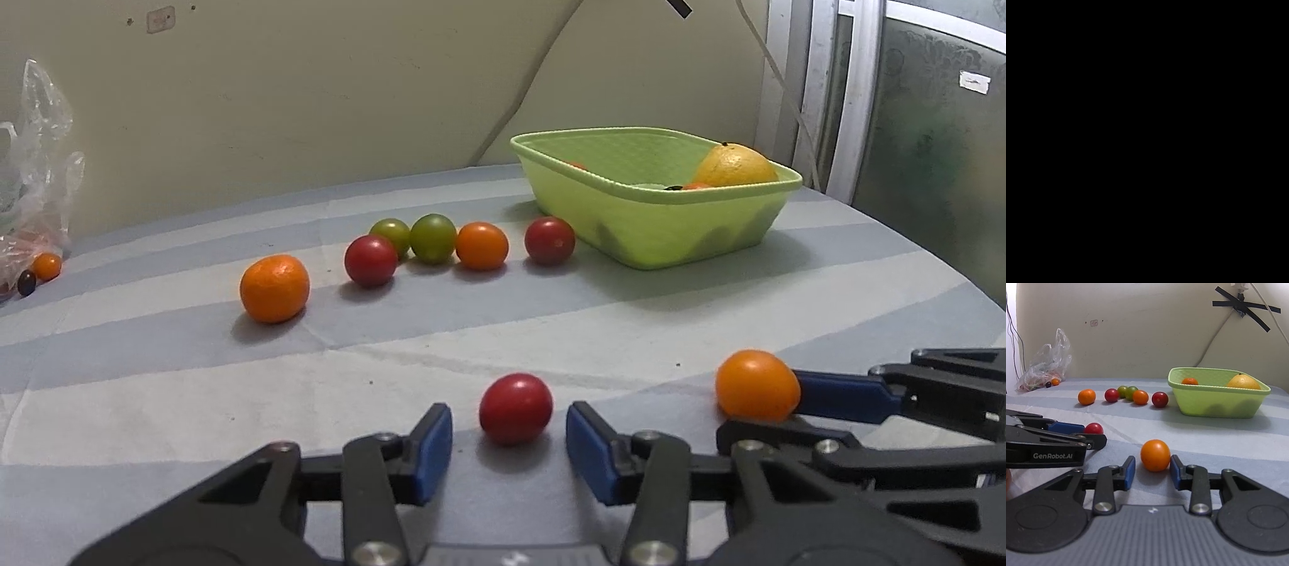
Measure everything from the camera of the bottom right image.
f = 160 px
Input: Which is more close to camera, the plastic bag at pixel x=1045, y=371 or the red tomato at pixel x=1093, y=428?
Output: Of the red tomato at pixel x=1093, y=428 and the plastic bag at pixel x=1045, y=371, the one nearer the lens is the red tomato.
Input: distance the green basket at pixel x=1219, y=402 and the orange tomato at pixel x=1155, y=455
Output: The distance separating the green basket at pixel x=1219, y=402 and the orange tomato at pixel x=1155, y=455 is roughly 14.6 centimeters.
Input: Depth estimate for the large yellow fruit at pixel x=1243, y=382, please.
Output: The large yellow fruit at pixel x=1243, y=382 lies at roughly 22.9 centimeters from the camera.
